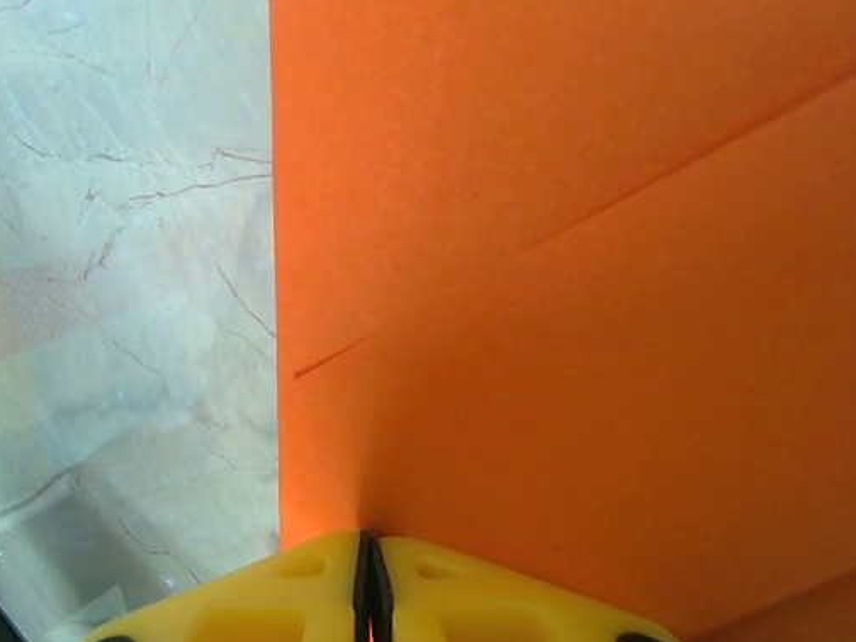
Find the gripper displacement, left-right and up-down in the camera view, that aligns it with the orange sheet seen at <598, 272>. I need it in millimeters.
18 mm right; 51 mm up.

